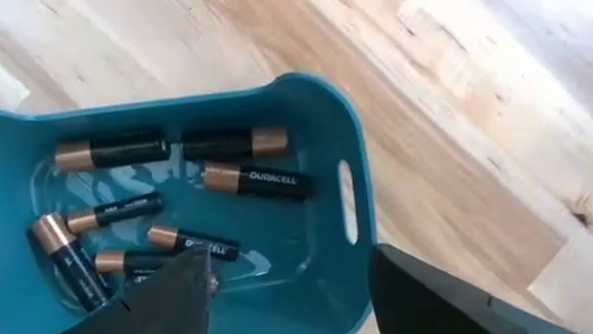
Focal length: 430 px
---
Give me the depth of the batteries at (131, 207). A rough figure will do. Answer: 0.20 m
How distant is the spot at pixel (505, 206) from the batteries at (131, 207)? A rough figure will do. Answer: 0.19 m
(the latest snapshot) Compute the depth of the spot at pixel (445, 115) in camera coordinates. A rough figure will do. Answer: 0.23 m
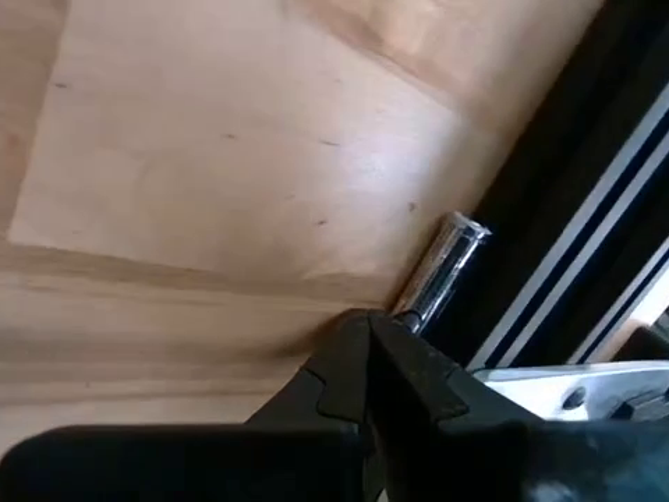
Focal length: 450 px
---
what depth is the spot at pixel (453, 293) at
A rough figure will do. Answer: 0.12 m
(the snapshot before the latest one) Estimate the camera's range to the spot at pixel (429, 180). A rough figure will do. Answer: 0.23 m
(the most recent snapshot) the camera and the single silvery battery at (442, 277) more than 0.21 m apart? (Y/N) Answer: N
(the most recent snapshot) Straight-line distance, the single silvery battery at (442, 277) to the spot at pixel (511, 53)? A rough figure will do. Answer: 0.05 m
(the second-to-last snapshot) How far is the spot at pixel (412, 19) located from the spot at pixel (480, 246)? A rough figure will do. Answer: 0.12 m
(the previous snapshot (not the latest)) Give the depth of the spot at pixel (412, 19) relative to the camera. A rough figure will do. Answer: 0.23 m
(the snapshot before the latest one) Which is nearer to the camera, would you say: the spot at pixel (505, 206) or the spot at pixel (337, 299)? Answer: the spot at pixel (337, 299)
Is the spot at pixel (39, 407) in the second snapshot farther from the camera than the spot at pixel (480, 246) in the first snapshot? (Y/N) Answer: N
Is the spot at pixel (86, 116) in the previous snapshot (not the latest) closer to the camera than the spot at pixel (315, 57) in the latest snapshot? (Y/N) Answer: N
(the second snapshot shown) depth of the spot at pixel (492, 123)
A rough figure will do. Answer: 0.10 m
